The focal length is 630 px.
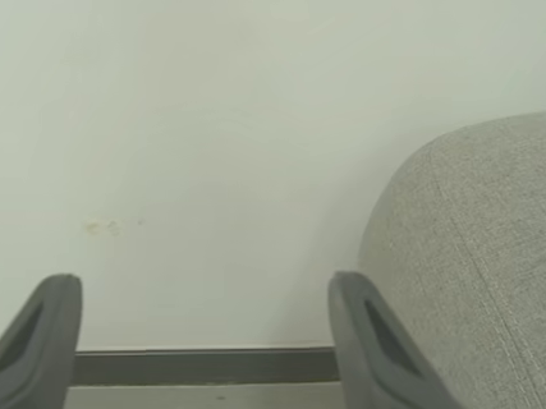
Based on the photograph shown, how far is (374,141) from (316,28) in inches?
4.21

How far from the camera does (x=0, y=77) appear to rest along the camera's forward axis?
0.52 metres

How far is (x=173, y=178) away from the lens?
56.6 centimetres

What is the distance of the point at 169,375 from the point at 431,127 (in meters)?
0.38

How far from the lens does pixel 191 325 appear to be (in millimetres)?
651

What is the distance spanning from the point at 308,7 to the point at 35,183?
0.940ft

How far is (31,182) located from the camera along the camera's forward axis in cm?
56.8

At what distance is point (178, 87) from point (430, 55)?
0.20 metres

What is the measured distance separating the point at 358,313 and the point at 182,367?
611 millimetres

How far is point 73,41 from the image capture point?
507mm

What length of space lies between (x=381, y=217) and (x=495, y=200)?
11.6 cm

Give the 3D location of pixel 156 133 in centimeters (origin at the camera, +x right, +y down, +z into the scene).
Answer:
(-10.0, -6.1, 54.5)

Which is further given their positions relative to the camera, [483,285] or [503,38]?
[503,38]

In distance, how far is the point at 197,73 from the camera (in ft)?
1.70

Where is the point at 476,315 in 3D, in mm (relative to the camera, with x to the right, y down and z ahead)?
(99, 54, 306)

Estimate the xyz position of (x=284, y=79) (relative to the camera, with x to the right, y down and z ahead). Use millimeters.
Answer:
(9, -100, 521)

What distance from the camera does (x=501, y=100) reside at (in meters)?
0.53

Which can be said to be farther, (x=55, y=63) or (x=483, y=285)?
(x=55, y=63)

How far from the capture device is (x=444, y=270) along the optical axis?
0.35 m

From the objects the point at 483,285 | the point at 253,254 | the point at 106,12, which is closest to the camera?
the point at 483,285

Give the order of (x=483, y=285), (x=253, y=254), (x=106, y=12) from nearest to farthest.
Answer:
(x=483, y=285) < (x=106, y=12) < (x=253, y=254)

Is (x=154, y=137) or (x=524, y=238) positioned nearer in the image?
(x=524, y=238)

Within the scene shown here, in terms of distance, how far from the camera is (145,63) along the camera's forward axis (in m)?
0.52
